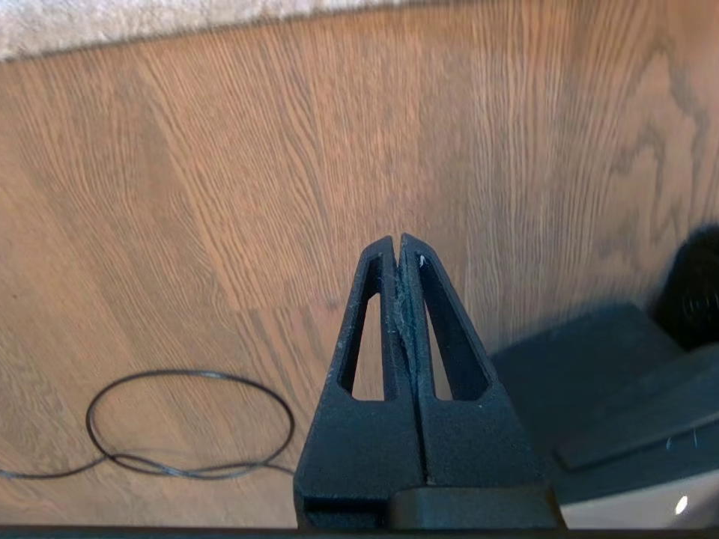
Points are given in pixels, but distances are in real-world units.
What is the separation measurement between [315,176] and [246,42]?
0.12 meters

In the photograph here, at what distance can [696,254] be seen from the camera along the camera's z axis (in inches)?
17.71

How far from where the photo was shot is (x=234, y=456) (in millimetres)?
721

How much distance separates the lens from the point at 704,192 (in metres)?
0.45

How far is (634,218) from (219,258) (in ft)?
1.35

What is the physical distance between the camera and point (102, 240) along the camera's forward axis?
0.48m

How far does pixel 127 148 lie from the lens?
0.42 m

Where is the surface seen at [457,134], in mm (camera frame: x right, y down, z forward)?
(83, -115, 416)

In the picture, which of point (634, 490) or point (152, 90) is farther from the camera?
point (152, 90)

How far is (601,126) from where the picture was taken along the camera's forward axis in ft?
1.36

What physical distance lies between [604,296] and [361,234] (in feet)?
0.92

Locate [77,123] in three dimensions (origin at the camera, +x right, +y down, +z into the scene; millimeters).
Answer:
(-238, -123, 404)

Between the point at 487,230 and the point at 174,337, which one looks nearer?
the point at 487,230

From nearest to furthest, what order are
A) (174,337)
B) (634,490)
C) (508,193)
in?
(634,490) < (508,193) < (174,337)

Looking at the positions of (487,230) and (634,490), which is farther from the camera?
(487,230)

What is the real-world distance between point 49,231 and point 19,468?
495 mm

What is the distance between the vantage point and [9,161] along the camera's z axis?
0.42 m

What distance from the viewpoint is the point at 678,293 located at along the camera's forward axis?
0.47 metres

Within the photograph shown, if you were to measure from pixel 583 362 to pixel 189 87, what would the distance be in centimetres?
41.0

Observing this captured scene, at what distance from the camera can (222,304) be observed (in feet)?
1.76

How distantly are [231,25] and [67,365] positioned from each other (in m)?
0.47

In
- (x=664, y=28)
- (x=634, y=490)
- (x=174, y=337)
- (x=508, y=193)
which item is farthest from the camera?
(x=174, y=337)

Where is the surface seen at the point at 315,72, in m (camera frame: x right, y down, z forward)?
(-0.035, -0.155, 0.383)
